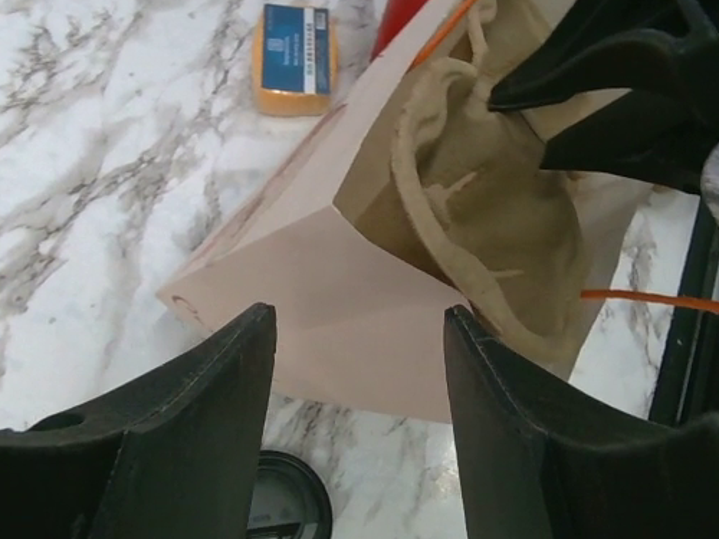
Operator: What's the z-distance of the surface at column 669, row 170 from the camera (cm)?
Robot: 18.4 cm
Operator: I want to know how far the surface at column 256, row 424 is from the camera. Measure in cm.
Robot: 12.7 cm
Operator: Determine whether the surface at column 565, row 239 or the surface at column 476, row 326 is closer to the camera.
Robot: the surface at column 476, row 326
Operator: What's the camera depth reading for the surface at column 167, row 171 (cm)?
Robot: 47.6 cm
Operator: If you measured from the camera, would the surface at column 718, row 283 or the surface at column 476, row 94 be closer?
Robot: the surface at column 476, row 94
